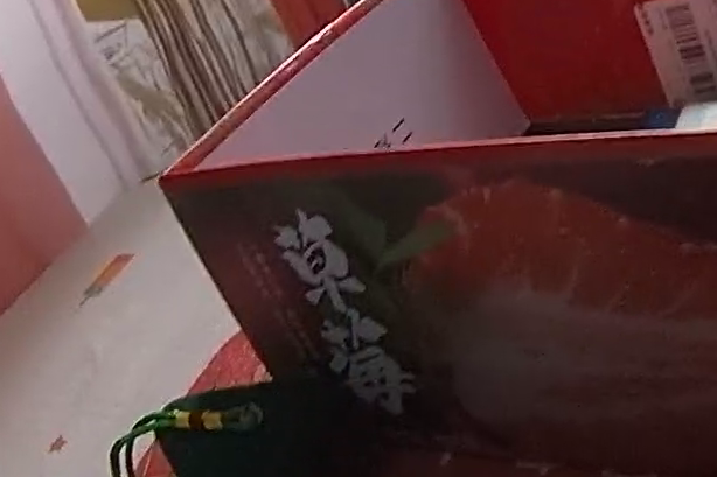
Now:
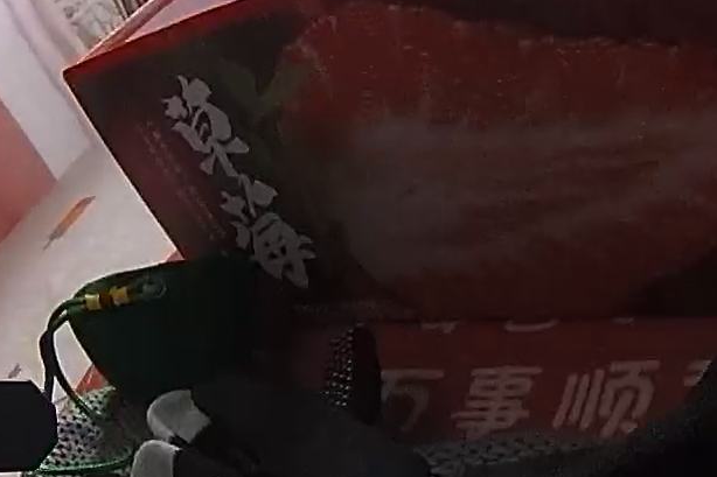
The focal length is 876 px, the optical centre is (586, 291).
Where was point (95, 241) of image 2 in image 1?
[140, 310]
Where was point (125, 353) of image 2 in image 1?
[209, 470]
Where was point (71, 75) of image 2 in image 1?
[168, 183]
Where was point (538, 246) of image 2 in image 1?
[656, 416]
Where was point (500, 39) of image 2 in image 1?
[663, 239]
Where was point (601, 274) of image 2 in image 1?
[712, 444]
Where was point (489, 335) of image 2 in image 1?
out of view
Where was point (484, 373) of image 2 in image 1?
out of view
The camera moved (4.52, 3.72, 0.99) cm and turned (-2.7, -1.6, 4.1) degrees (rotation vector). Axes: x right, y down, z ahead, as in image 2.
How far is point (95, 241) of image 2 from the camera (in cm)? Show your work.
In image 1: (140, 310)
Lens distortion: too large to triangulate
Depth ≈ 47.4 cm
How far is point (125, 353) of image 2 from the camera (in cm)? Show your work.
In image 1: (209, 470)
Lens distortion: too large to triangulate
Depth ≈ 27.3 cm
